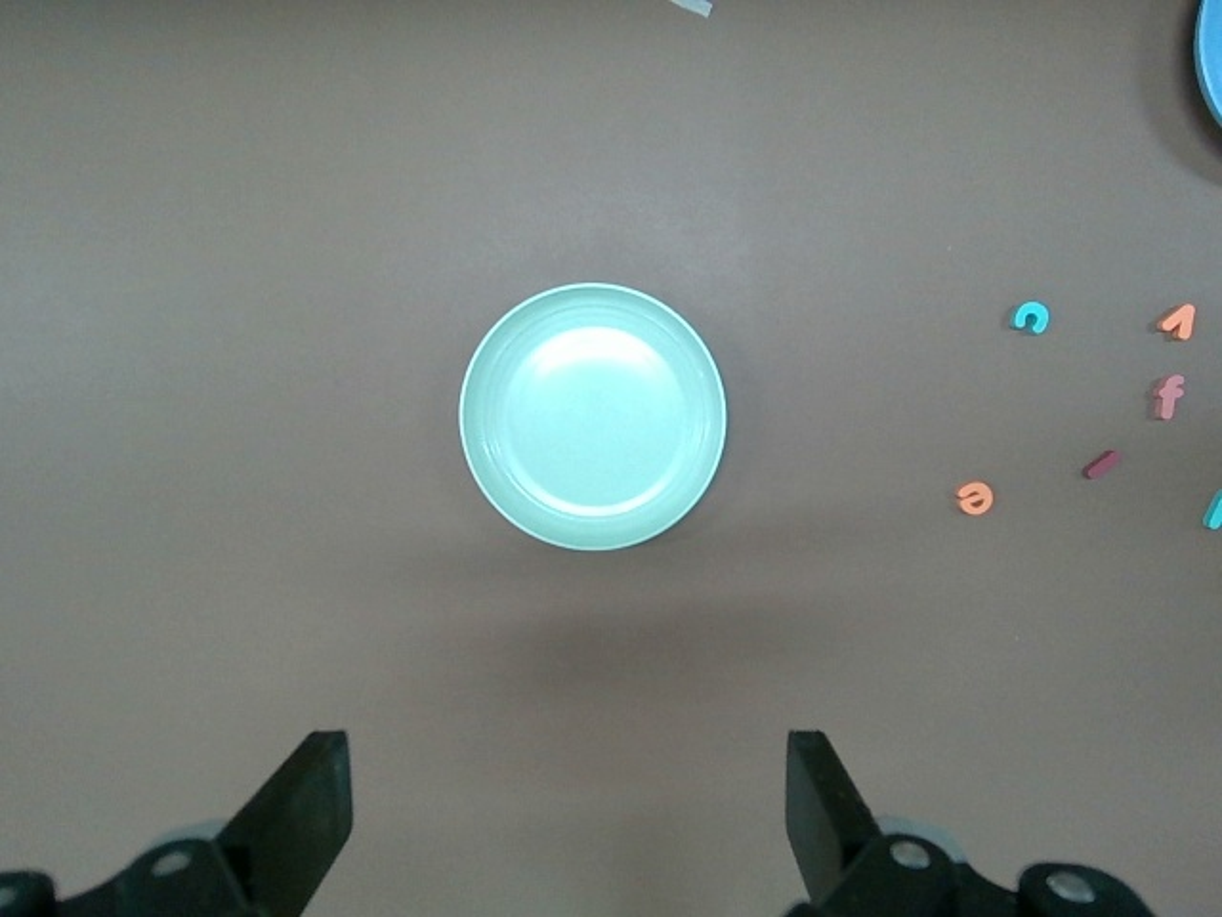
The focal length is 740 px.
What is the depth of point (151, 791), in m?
0.62
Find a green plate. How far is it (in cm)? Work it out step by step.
Pixel: (592, 409)
Edges: (592, 283), (592, 549)
Size in the image = 549 - 283 = 266 px
Actual size ≈ 19.7 cm
Depth = focal length · actual size / size in the image = 740 · 19.7 / 266 = 54.8 cm
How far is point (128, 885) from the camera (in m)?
0.10
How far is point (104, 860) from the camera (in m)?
0.63
